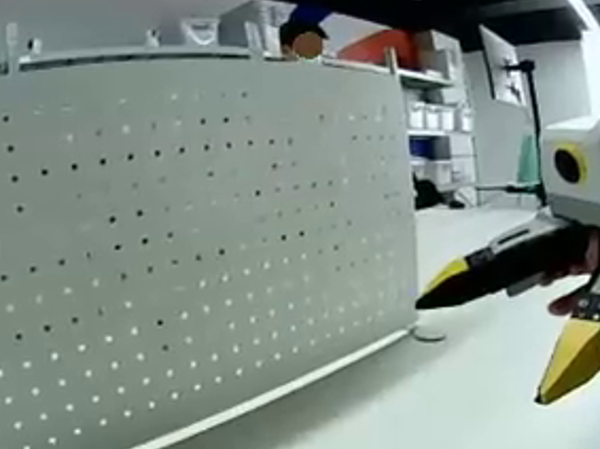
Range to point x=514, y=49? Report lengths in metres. roughly 2.198 m
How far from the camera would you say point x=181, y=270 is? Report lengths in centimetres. roughly 40.6 cm
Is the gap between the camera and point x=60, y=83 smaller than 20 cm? no
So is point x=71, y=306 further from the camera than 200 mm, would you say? yes
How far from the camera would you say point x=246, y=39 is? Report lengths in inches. roughly 111.2 in
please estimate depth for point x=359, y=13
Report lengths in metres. roughly 4.243 m
